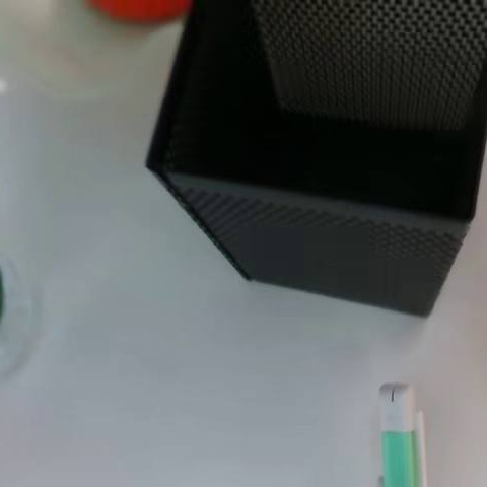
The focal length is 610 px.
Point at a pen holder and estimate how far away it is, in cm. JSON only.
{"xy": [341, 152], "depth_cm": 24.7}
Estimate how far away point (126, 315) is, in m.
0.249
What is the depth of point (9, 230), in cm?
27.1
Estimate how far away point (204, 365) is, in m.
0.237
